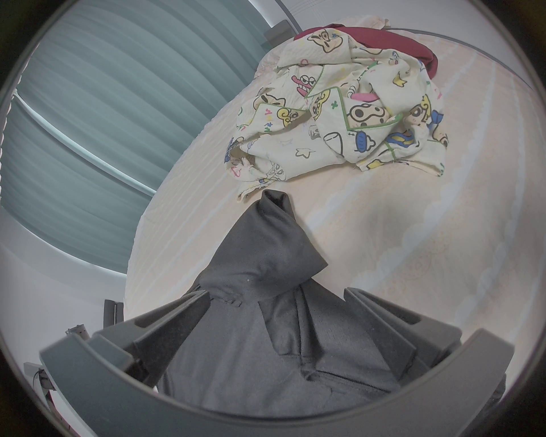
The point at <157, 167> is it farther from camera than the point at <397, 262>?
yes

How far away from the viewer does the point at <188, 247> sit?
~28.7cm

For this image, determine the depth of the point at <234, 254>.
~15.9cm

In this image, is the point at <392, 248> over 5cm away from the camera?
yes

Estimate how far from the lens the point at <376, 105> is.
~9.7cm

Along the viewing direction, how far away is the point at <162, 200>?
~64.8cm

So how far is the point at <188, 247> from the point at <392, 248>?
~33.9cm

